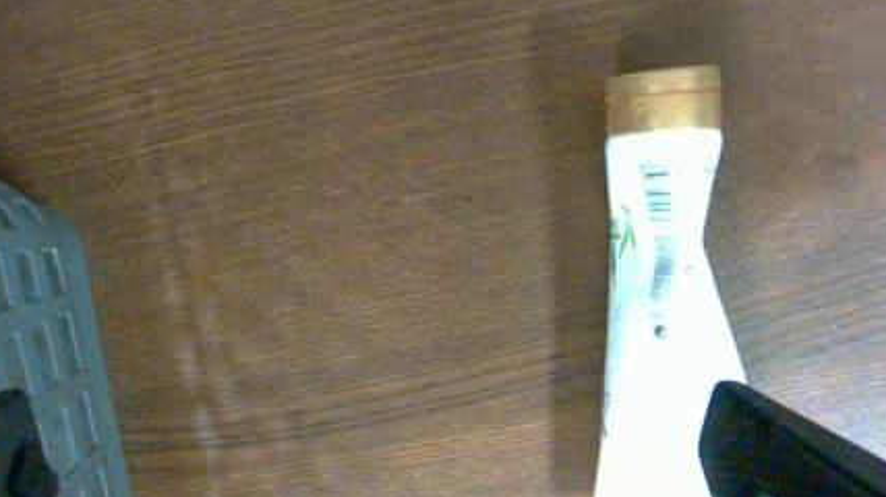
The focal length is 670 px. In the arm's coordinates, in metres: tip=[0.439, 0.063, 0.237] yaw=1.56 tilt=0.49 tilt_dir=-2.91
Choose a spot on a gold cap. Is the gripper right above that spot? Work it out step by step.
Gold cap: at (659, 100)
Going straight down, the gripper lands at: (435, 264)
Error right in the image: about 0.098 m
Error up in the image: about 0.077 m
Image right, in the arm's axes = (cos(yaw), sin(yaw)) = (cos(1.56), sin(1.56)) = (0.011, 1.000)
Image up, in the arm's axes = (-sin(yaw), cos(yaw)) = (-1.000, 0.011)
Move = error right * image right + error up * image up = 0.098 * (0.011, 1.000) + 0.077 * (-1.000, 0.011) = (-0.076, 0.099) m
New position = tip + move = (0.439, 0.063) + (-0.076, 0.099) = (0.363, 0.162) m
Distance to move = sqrt((-0.076)^2 + 0.099^2) = 0.125 m
Lined up (within 0.02 m)? 0.125 >= 0.02, so no
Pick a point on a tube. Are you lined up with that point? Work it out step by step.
Tube: at (673, 353)
Going straight down, the gripper lands at: (435, 264)
Error right in the image: about 0.106 m
Error up in the image: about -0.034 m
Image right, in the arm's axes = (cos(yaw), sin(yaw)) = (cos(1.56), sin(1.56)) = (0.011, 1.000)
Image up, in the arm's axes = (-sin(yaw), cos(yaw)) = (-1.000, 0.011)
Move = error right * image right + error up * image up = 0.106 * (0.011, 1.000) + (-0.034) * (-1.000, 0.011) = (0.035, 0.106) m
New position = tip + move = (0.439, 0.063) + (0.035, 0.106) = (0.474, 0.169) m
Distance to move = sqrt(0.035^2 + 0.106^2) = 0.112 m
Lined up (within 0.02 m)? 0.112 >= 0.02, so no
